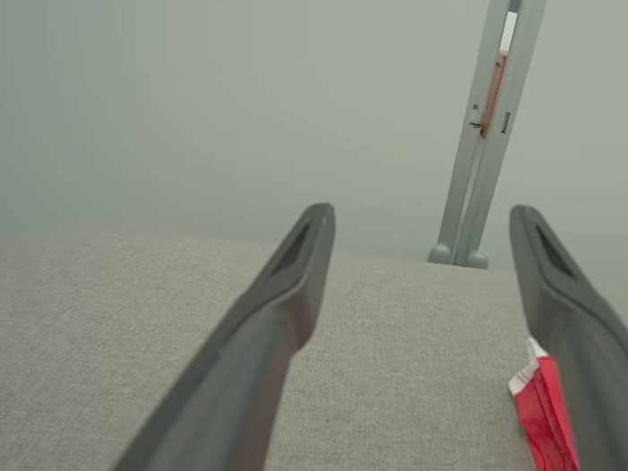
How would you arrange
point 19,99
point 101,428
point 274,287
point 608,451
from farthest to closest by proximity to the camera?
point 19,99
point 101,428
point 274,287
point 608,451

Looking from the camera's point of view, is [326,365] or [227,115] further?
[227,115]

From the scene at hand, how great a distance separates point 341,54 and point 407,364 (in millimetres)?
495

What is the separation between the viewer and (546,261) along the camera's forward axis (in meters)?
0.082

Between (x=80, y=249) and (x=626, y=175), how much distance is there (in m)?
0.789

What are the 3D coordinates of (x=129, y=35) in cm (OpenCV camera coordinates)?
(-26.9, -29.7, 68.2)

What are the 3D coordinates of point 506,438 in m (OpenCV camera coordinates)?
(0.122, 0.131, 0.272)

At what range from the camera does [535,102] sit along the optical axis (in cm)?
63.1

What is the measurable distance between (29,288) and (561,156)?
0.711m

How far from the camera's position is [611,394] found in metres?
0.059

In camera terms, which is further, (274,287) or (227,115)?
(227,115)

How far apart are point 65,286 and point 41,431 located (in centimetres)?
15.2

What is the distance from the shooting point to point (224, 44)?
0.668 meters

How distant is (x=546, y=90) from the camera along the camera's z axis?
0.620 m

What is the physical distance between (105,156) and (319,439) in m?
0.658

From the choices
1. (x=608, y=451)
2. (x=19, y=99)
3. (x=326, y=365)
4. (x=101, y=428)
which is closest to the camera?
(x=608, y=451)

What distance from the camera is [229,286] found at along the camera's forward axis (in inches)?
16.01

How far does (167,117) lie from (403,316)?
53.5 cm

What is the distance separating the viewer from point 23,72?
730mm

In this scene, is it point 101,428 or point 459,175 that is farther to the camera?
point 459,175

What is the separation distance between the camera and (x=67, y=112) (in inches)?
29.55

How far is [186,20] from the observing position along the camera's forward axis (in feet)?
2.166

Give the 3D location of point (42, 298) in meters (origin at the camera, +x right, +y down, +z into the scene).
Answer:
(-0.207, 0.047, 0.388)
